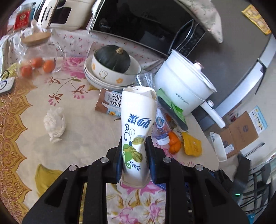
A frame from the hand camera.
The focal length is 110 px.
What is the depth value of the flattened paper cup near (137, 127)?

Around 89 mm

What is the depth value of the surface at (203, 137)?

Around 412 mm

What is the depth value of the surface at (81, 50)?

Around 314 mm

